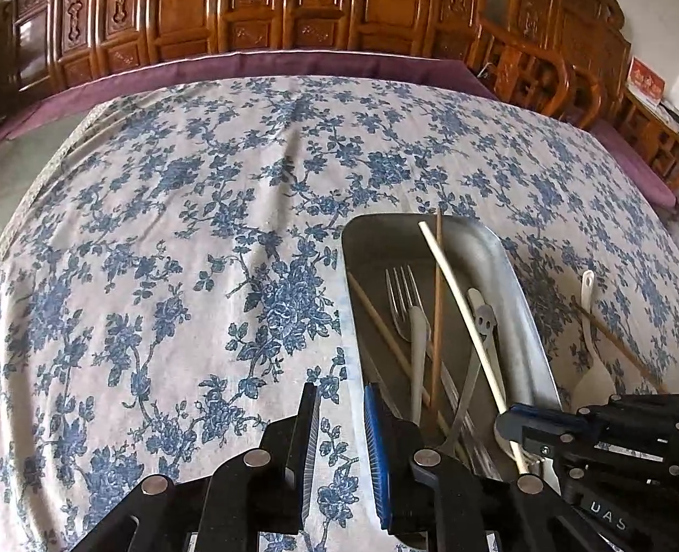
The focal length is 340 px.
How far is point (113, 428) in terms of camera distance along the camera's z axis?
0.578ft

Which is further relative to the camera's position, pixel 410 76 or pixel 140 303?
pixel 410 76

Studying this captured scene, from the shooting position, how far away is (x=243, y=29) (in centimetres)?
89.5

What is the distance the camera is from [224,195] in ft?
1.028

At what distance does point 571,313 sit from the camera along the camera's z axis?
0.270 m

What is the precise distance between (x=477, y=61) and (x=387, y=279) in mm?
1150

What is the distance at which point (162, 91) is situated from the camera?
46.5cm

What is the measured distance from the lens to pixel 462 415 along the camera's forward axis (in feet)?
0.677

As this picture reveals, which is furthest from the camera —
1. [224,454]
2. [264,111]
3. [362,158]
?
[264,111]

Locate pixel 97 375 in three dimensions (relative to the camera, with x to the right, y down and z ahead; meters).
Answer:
(-0.182, 0.069, 0.196)

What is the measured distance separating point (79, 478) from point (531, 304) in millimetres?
394

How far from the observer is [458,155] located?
0.400m

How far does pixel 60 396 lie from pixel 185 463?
0.122 metres

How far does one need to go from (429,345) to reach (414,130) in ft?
1.029

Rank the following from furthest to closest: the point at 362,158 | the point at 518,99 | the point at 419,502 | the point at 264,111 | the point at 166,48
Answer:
the point at 166,48, the point at 518,99, the point at 264,111, the point at 362,158, the point at 419,502

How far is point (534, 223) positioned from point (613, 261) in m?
0.133

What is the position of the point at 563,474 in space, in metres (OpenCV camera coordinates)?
(0.098, 0.083, 0.103)

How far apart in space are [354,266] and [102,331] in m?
0.209

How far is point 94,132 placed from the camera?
38.9 centimetres

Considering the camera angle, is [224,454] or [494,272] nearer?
[224,454]

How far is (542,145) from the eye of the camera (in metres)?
0.476

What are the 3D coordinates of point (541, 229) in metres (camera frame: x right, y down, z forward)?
(0.230, -0.058, 0.336)

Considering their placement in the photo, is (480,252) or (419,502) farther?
(480,252)
